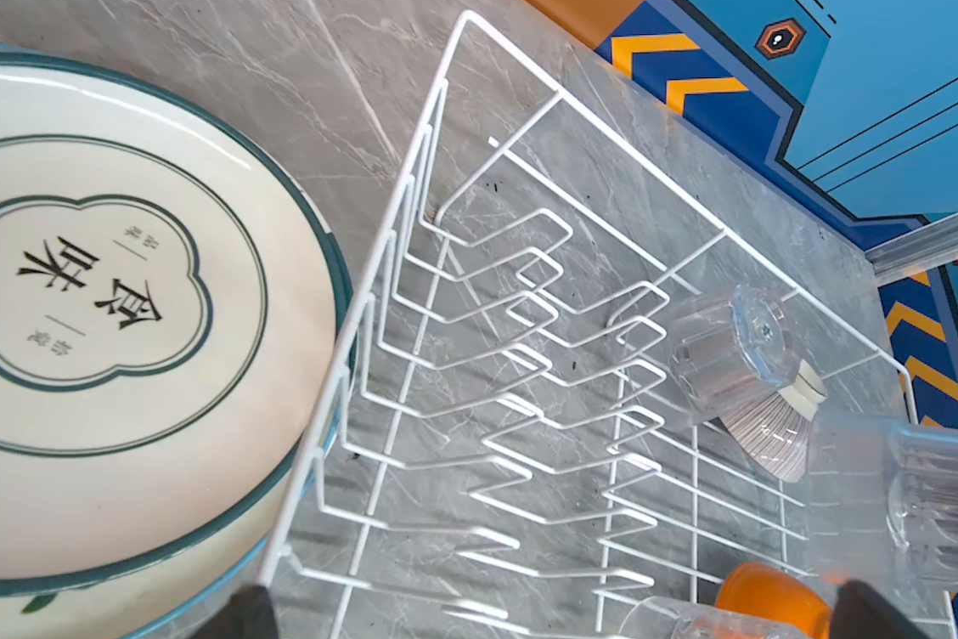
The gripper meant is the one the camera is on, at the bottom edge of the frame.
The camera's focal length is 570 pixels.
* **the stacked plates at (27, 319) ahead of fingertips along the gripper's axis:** 11.3 centimeters
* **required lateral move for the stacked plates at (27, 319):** Left
